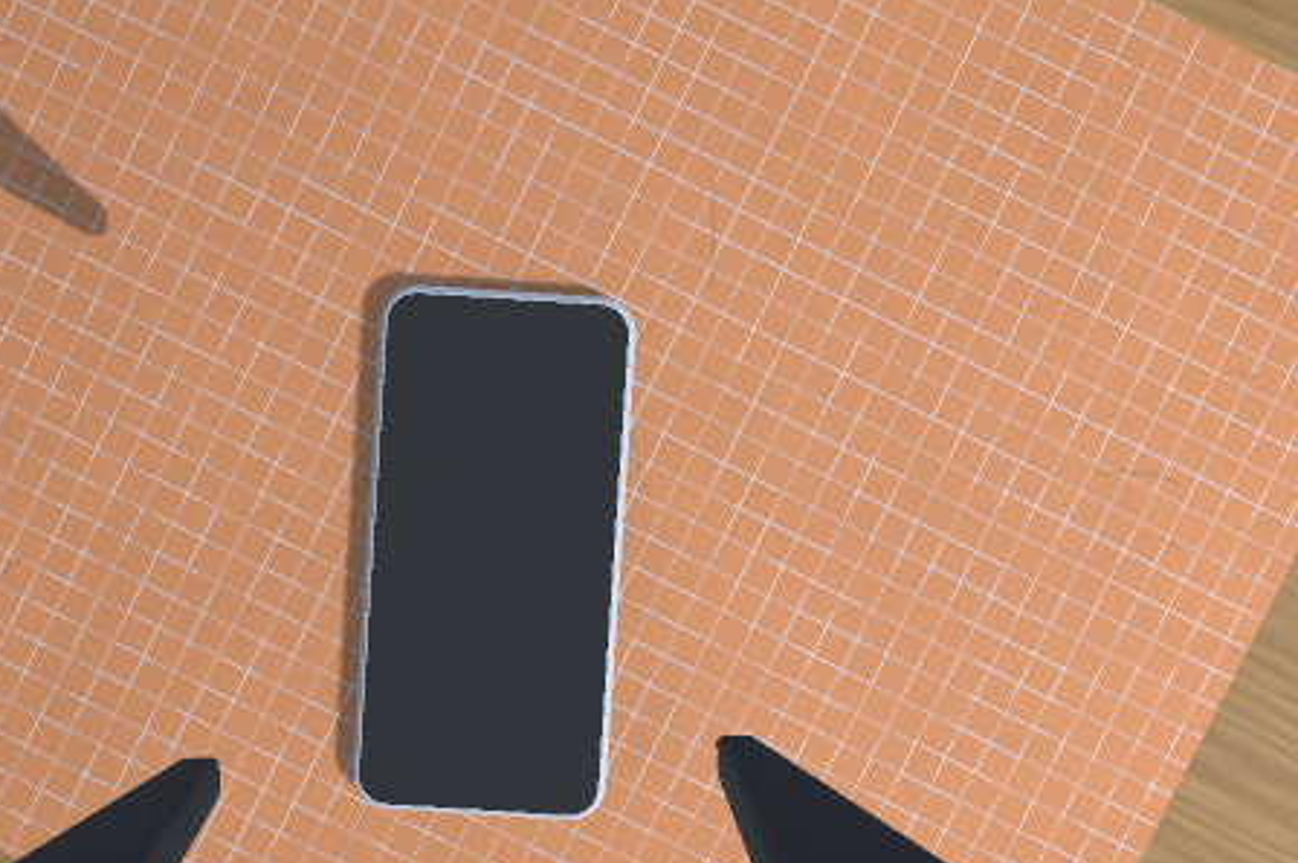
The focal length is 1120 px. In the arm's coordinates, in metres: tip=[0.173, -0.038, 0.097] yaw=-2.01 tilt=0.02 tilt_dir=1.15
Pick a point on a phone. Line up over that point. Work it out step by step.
Phone: pixel (493, 551)
Going straight down, the gripper lands at: (509, 538)
Offset right in the picture ≈ -0.004 m
Offset up in the picture ≈ -0.004 m
Picture right, in the arm's axes = (cos(yaw), sin(yaw)) = (cos(-2.01), sin(-2.01)) = (-0.425, -0.905)
Picture up, in the arm's axes = (-sin(yaw), cos(yaw)) = (0.905, -0.425)
Move = offset right × picture right + offset up × picture up = -0.004 × (-0.425, -0.905) + (-0.004) × (0.905, -0.425) = (-0.002, 0.005) m
Target = tip + move = (0.173, -0.038) + (-0.002, 0.005) = (0.171, -0.033) m
Distance to move = √((-0.002)² + 0.005²) = 0.005 m
Already lined up (within 0.02 m)? 0.005 < 0.02, so yes
